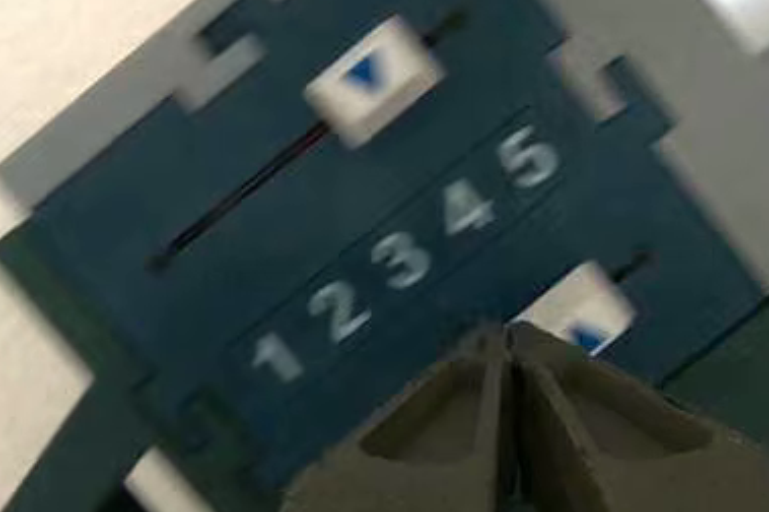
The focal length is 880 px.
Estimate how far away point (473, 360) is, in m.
0.12
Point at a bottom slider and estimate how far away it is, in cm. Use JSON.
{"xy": [589, 311], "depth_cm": 15.1}
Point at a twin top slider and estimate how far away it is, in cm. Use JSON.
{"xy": [372, 82], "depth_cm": 14.5}
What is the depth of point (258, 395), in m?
0.16
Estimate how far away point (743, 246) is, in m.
0.16
